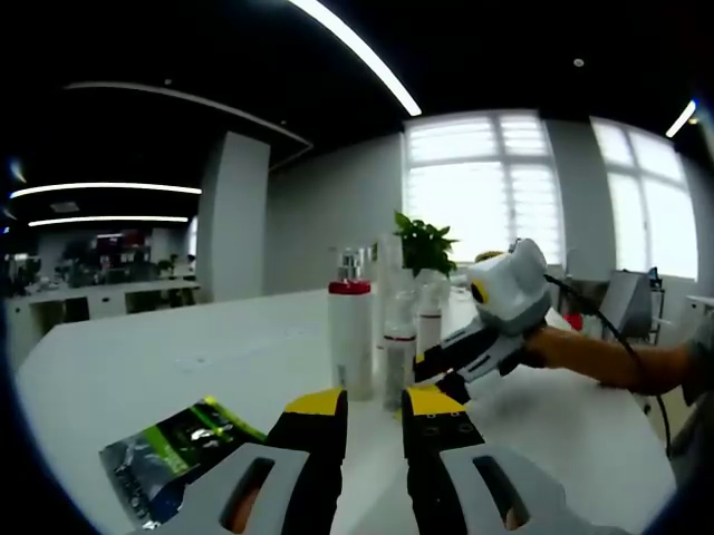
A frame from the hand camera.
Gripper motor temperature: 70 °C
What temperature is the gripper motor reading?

The gripper motor is reading 70 °C.

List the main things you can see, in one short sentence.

I can see several bottles, a shiny packet, a green plant, a white table, two gripper devices, a person's arm, windows and ceiling lights.

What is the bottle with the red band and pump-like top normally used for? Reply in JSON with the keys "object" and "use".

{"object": "bottle with a red band", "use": "holding and dispensing a liquid"}

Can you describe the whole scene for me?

This is an indoor, office-like room with a dark ceiling, long strip lights and bright windows. Bottles stand on a white table near a green and black packet, with a leafy plant behind them. A person's arm reaches in from the right with a white and black gripper device, while another gripper's yellow-tipped fingers are in the foreground.

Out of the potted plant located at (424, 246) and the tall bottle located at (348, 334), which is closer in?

The tall bottle

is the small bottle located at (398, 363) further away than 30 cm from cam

No

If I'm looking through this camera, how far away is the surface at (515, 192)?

188 cm

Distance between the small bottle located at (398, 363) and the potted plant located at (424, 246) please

77 cm

